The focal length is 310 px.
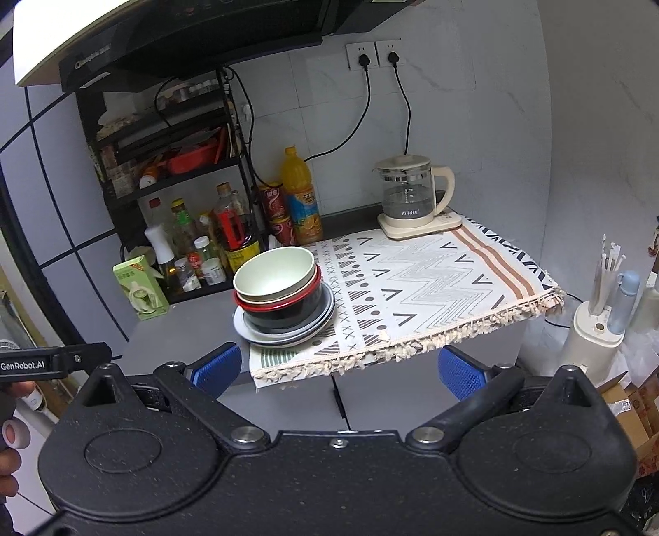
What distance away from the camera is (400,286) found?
64.5cm

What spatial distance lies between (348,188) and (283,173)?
22.1cm

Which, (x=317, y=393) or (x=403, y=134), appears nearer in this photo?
(x=317, y=393)

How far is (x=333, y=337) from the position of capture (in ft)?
1.803

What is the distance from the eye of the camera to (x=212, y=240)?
74.7 cm

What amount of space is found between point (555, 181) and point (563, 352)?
699mm

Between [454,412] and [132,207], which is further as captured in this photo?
[132,207]

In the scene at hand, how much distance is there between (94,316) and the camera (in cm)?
96.4

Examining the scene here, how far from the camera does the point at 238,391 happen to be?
0.554 metres

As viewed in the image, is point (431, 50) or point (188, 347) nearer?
point (188, 347)

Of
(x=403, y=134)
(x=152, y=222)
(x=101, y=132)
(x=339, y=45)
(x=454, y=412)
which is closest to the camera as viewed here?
(x=454, y=412)

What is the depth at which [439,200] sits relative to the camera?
2.977 ft

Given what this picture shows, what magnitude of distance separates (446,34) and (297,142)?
1.962 feet

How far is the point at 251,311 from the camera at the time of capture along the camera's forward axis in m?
0.492

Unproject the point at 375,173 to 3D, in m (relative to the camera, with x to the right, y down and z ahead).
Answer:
(0.114, -0.304, 0.910)

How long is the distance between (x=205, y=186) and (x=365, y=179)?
0.483 m

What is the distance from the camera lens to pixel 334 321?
0.585 meters

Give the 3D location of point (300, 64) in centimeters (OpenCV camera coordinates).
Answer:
(-10.7, -57.6, 70.2)

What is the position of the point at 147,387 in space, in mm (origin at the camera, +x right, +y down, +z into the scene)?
(-59, 35, 76)

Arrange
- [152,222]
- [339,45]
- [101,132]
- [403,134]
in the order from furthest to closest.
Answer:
[403,134]
[152,222]
[339,45]
[101,132]

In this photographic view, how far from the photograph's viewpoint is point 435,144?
2.924 ft

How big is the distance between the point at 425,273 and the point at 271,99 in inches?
24.32

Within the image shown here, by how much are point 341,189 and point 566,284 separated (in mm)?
1067
